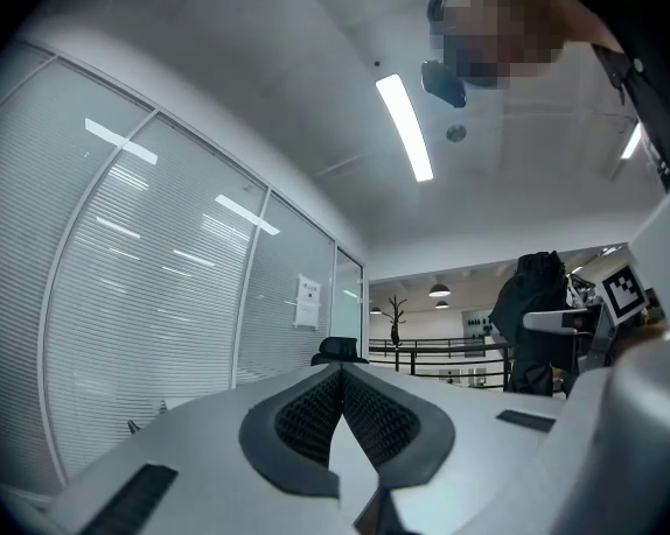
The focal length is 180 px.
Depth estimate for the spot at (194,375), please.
0.71 m
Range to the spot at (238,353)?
0.97 m
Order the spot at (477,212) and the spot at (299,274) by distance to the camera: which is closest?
the spot at (299,274)
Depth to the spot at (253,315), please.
1.13 m
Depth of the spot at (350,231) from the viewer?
2.58 m
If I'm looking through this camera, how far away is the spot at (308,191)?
1.86 m
